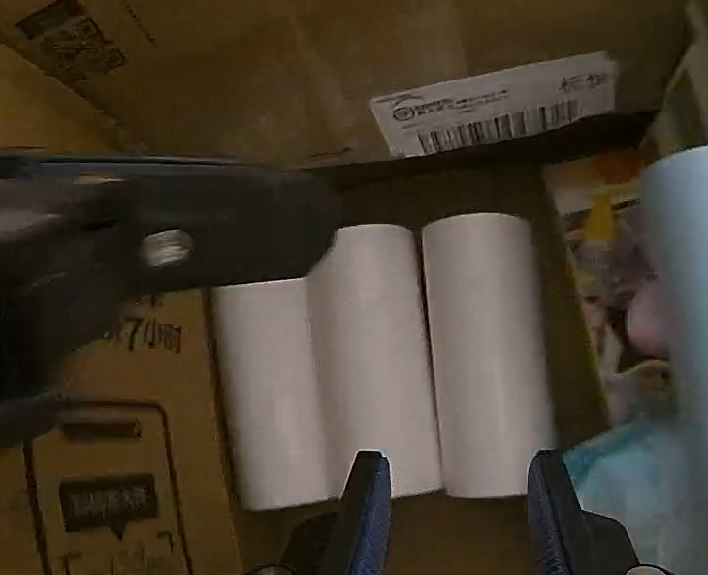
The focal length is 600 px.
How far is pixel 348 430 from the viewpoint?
0.694 feet

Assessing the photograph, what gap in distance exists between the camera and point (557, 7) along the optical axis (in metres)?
0.14

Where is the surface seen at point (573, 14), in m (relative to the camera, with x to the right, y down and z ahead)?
(0.056, -0.074, 0.140)

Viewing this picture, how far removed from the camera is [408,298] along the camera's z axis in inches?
8.53

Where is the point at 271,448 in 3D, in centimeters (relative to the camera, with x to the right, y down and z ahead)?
(-3.2, 5.9, 21.4)

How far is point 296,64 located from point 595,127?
0.11 metres

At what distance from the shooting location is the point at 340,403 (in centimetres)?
21.5

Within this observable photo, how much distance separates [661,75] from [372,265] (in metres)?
0.12

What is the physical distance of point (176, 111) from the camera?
194 millimetres

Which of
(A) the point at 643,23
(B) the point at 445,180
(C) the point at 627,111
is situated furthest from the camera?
(B) the point at 445,180

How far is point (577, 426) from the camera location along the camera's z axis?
0.21m

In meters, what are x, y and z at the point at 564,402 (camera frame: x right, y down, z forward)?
(0.078, 0.043, 0.209)

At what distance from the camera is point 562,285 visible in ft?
0.71

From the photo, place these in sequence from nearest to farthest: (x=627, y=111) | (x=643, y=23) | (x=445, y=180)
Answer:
(x=643, y=23)
(x=627, y=111)
(x=445, y=180)

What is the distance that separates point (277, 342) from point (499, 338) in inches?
3.21

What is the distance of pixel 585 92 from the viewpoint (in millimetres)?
175

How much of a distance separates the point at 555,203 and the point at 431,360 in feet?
0.26

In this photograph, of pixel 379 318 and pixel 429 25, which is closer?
pixel 429 25

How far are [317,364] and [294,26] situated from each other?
0.396ft

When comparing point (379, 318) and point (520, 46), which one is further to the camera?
point (379, 318)

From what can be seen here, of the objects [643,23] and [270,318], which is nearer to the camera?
[643,23]

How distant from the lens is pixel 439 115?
196mm

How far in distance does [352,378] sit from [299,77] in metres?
0.11
